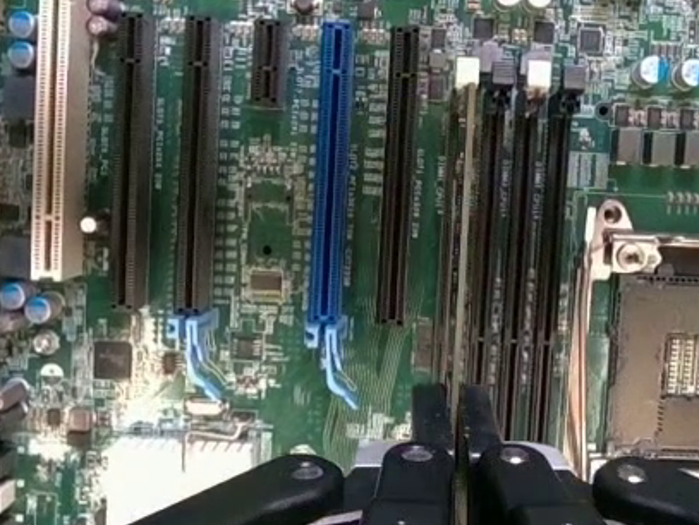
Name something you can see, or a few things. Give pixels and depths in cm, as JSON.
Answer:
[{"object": "ram", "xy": [461, 227], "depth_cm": 20.2}, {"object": "motherboard", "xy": [261, 294], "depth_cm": 21.4}, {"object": "silver-framed processor socket", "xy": [692, 345], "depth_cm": 20.9}]

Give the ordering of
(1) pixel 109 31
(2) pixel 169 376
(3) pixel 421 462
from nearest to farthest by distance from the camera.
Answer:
1. (3) pixel 421 462
2. (1) pixel 109 31
3. (2) pixel 169 376

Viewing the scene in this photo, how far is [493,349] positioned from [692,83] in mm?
101

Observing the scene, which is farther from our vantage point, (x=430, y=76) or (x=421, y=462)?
(x=430, y=76)

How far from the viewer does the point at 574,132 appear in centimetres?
20.3

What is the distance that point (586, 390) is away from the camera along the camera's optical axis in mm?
210

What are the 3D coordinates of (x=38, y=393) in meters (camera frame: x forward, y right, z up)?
(0.221, -0.097, -0.041)

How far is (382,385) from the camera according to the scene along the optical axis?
0.216 meters

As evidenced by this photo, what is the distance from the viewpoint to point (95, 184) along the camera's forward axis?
21.2 cm

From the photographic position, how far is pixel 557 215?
0.202m

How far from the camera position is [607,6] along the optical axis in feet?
0.649

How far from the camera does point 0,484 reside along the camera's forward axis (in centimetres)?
22.1

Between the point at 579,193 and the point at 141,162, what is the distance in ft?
0.437

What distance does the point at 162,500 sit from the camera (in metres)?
0.219

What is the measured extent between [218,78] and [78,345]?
0.095 m

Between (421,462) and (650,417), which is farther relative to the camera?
(650,417)

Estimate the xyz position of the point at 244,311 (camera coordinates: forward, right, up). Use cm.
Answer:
(21.5, -3.2, -1.5)

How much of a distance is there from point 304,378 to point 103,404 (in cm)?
6.4
